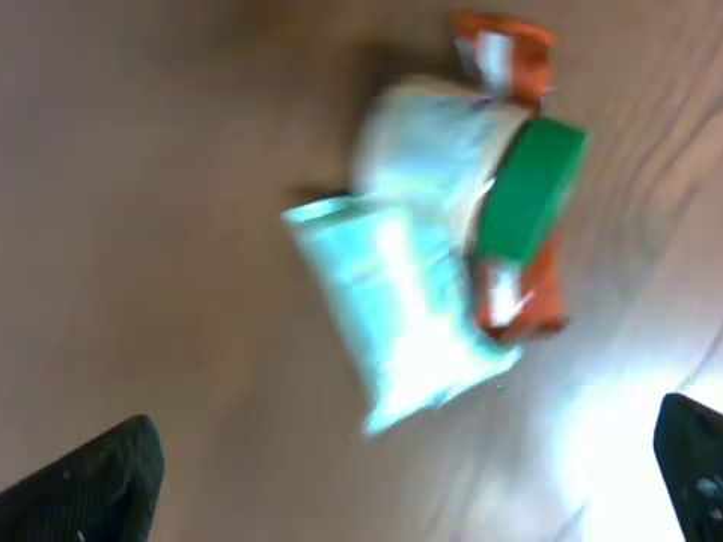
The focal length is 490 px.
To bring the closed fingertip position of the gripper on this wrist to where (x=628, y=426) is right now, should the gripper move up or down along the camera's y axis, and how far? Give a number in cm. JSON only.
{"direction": "down", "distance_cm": 5.6}

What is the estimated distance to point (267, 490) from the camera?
13.00 inches

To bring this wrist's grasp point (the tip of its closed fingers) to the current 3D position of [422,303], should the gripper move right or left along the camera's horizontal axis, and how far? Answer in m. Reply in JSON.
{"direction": "right", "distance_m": 0.025}

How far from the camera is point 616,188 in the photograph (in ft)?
0.853

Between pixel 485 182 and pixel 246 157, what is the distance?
0.521 feet

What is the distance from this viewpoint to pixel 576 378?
10.88 inches

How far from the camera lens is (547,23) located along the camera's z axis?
258mm

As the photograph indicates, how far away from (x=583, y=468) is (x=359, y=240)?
0.191 meters

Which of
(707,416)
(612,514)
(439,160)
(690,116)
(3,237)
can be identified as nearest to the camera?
(707,416)

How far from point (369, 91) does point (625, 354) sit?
0.697ft

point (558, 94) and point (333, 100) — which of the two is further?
point (333, 100)

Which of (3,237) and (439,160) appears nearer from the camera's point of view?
(439,160)

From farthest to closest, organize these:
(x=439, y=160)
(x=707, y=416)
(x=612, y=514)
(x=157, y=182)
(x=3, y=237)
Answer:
1. (x=3, y=237)
2. (x=157, y=182)
3. (x=612, y=514)
4. (x=439, y=160)
5. (x=707, y=416)

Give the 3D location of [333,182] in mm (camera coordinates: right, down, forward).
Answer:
(-16, -53, 296)

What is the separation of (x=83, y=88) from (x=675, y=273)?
14.92 inches

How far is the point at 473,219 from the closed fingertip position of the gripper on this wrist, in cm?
15.1

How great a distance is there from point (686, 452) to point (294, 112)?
0.268 m

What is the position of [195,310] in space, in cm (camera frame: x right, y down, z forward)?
(-10.8, 2.6, 32.7)

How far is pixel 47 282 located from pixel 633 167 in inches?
14.99

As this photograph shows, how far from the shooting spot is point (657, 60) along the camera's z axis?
0.814 ft

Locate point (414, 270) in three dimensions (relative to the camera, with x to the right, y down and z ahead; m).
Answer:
(0.028, 0.000, 0.250)

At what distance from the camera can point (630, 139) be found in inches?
10.06

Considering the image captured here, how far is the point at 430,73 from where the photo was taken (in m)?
0.276

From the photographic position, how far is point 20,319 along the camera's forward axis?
35.7 cm

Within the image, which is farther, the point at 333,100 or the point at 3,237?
the point at 3,237

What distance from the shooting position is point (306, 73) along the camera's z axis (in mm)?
292

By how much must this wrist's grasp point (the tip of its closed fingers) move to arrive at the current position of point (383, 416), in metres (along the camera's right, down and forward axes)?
(0.006, 0.048, 0.182)
